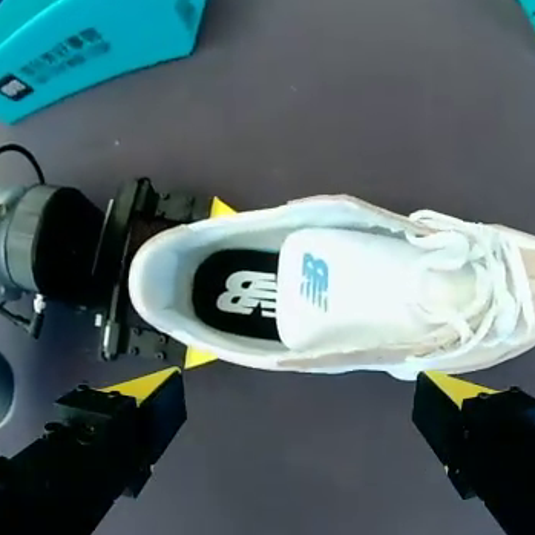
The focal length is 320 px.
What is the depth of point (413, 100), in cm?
25.2
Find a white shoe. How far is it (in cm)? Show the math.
Pixel: (318, 285)
Edges: (344, 370), (356, 200)
Size in pixels = √((356 − 344)² + (370 − 200)²) = 170 px
True size ≈ 8.2 cm
Depth = focal length × true size ÷ size in pixels = 320 × 8.2 ÷ 170 = 15.4 cm
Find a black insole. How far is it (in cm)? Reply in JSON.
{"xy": [233, 295], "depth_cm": 21.2}
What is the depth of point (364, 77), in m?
0.260
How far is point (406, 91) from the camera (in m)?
0.253
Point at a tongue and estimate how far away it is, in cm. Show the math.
Pixel: (351, 285)
Edges: (375, 235), (375, 347)
Size in pixels = 347 − 235 = 112 px
True size ≈ 5.6 cm
Depth = focal length × true size ÷ size in pixels = 320 × 5.6 ÷ 112 = 16.0 cm
